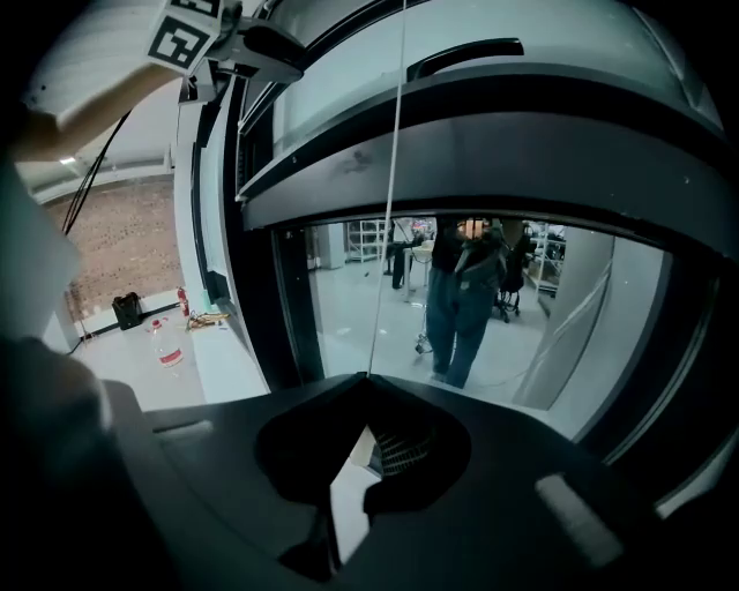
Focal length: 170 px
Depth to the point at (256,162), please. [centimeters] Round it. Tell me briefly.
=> About 38 cm from the camera.
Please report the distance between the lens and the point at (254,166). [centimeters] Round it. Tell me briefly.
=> 39 cm, roughly.
